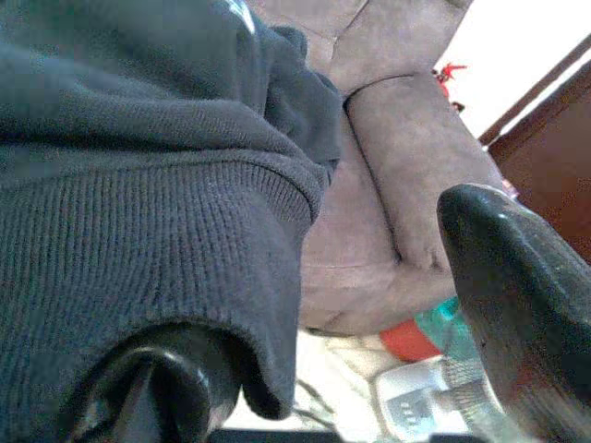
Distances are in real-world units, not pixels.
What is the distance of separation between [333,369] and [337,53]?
31.60 inches

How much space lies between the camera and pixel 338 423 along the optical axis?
0.906m

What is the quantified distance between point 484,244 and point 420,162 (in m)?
0.746

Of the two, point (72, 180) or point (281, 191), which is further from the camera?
point (281, 191)

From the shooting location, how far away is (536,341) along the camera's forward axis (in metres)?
0.061

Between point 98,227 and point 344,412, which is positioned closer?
point 98,227

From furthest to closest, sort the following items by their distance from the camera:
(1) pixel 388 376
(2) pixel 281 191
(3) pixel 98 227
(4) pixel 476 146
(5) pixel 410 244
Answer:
(1) pixel 388 376 → (4) pixel 476 146 → (5) pixel 410 244 → (2) pixel 281 191 → (3) pixel 98 227

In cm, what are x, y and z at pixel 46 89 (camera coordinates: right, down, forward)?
(-4.5, -2.2, 6.6)

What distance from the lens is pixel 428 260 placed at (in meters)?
0.703

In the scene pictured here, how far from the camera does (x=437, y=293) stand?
32.82 inches

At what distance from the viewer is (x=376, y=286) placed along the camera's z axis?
747 millimetres

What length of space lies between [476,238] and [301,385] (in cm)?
94.0

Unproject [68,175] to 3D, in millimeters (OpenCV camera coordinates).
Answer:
(-39, -7, 64)

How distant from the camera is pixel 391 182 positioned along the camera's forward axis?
78.6cm

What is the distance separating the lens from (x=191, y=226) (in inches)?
2.38

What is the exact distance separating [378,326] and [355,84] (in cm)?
62.1

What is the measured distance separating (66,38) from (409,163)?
29.96 inches

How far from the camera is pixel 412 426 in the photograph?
942 mm

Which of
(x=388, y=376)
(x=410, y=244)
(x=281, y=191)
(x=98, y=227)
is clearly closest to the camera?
(x=98, y=227)

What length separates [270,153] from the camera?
0.276ft

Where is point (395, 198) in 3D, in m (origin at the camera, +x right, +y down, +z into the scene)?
(0.200, -0.035, 0.765)

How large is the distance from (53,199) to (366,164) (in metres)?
0.817
